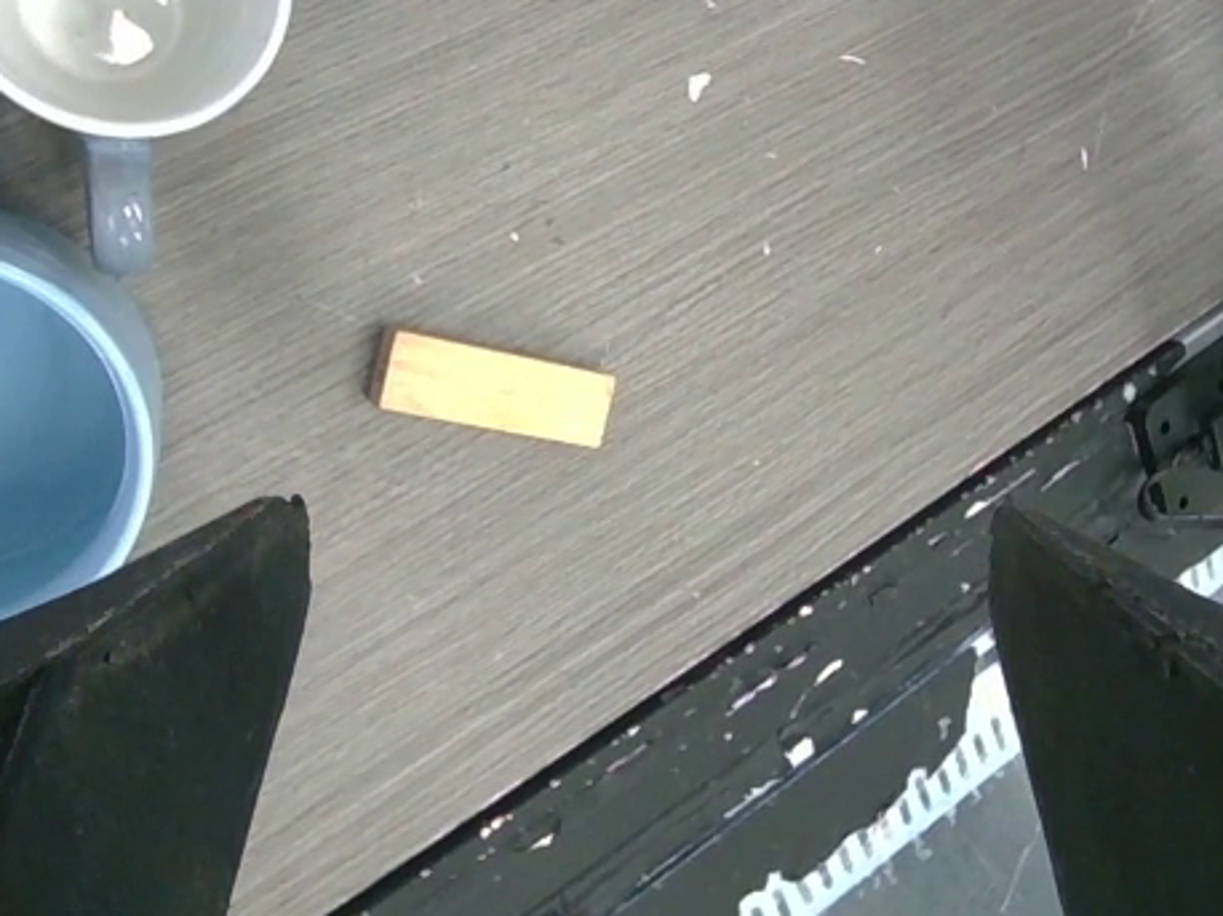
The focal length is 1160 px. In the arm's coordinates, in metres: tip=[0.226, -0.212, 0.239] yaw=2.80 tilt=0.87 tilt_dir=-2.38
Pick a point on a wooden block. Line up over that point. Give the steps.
Wooden block: pixel (455, 383)
Where the gripper would land: (306, 356)
Error right in the picture ~ 0.043 m
Error up in the picture ~ -0.009 m
Picture right, in the arm's axes = (cos(yaw), sin(yaw)) = (cos(2.80), sin(2.80)) = (-0.942, 0.335)
Picture up, in the arm's axes = (-sin(yaw), cos(yaw)) = (-0.335, -0.942)
Move = error right * picture right + error up * picture up = 0.043 * (-0.942, 0.335) + (-0.009) * (-0.335, -0.942) = (-0.037, 0.023) m
New position = tip + move = (0.226, -0.212) + (-0.037, 0.023) = (0.189, -0.189) m
Length of the move = sqrt((-0.037)**2 + 0.023**2) = 0.044 m
Already lined up (within 0.02 m)? 0.044 >= 0.02, so no
